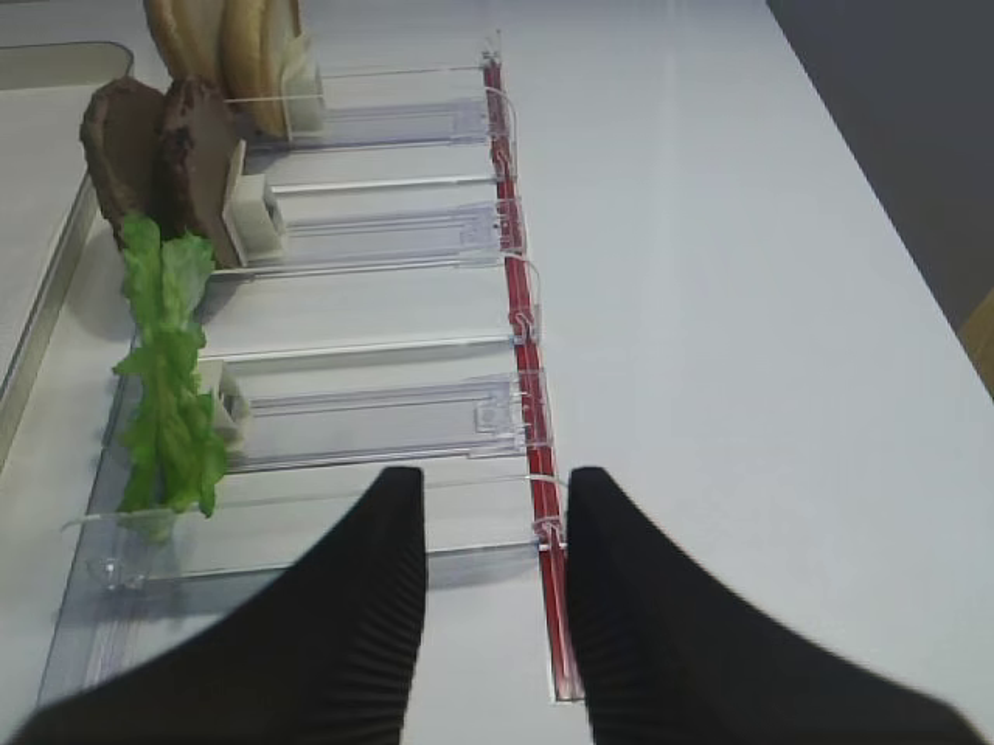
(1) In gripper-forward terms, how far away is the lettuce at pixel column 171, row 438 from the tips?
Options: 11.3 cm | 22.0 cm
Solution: 11.3 cm
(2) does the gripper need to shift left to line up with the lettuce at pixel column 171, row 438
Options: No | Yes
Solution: Yes
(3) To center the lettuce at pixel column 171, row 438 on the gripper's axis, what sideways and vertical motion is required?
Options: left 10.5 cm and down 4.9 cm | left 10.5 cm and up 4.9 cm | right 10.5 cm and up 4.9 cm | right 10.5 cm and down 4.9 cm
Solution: left 10.5 cm and down 4.9 cm
